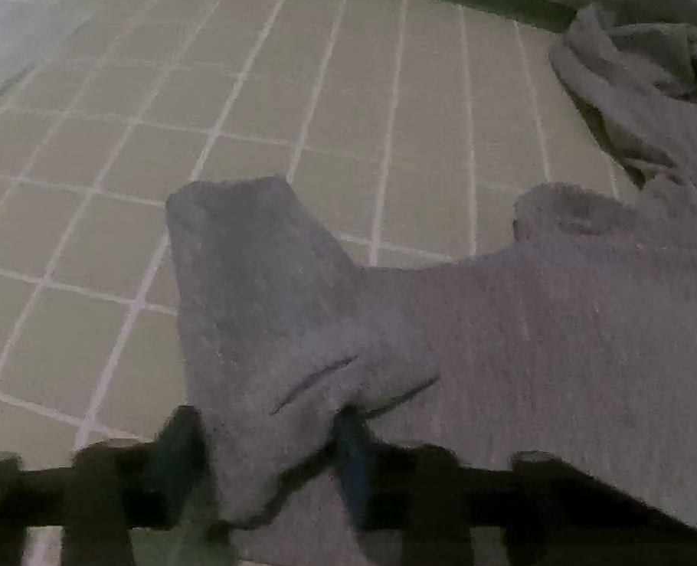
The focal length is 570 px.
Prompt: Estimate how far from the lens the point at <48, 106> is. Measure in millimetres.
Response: 246 mm.

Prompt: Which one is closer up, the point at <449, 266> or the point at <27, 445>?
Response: The point at <27, 445>.

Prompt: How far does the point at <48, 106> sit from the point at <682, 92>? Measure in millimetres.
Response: 369 mm.

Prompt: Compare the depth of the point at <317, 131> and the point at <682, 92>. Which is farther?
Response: The point at <682, 92>.

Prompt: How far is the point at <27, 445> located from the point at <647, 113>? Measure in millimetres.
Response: 318 mm.

